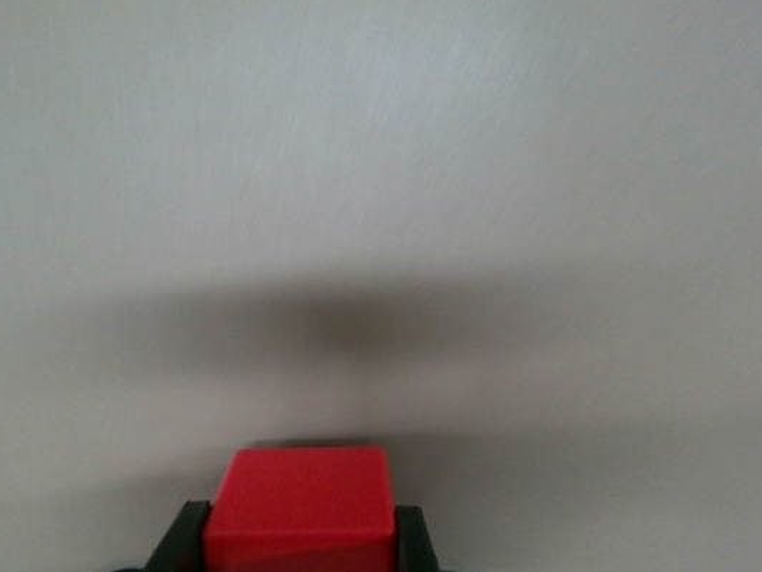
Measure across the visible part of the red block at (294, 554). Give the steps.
True span ≈ 4.6 cm
Opposite edges: (204, 554), (396, 554)
Apparent span = 396 - 204 = 192 px
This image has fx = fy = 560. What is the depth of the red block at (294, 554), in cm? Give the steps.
Distance from the camera = focal length · true span / apparent span = 560 · 4.6 / 192 = 13.4 cm
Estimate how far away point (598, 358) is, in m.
0.183
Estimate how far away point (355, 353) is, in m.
0.183
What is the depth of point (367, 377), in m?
0.184
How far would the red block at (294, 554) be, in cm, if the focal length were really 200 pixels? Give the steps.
Distance from the camera = focal length · true span / apparent span = 200 · 4.6 / 192 = 4.8 cm
